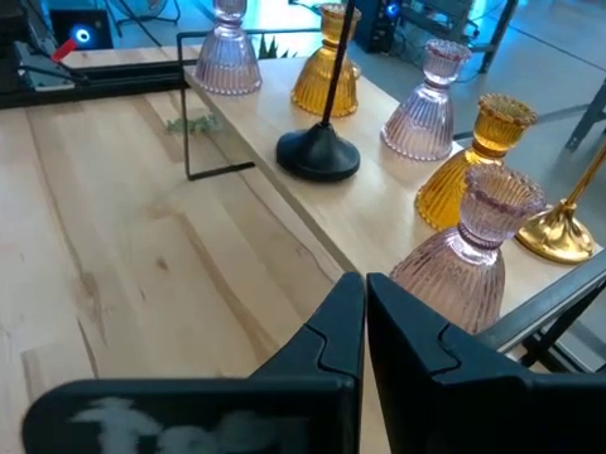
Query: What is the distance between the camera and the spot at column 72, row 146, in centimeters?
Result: 56.0 cm
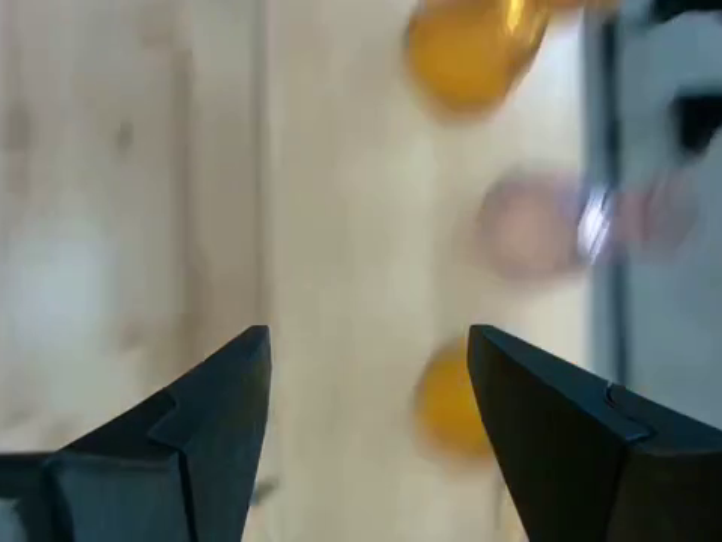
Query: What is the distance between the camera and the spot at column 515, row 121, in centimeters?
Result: 28.6 cm
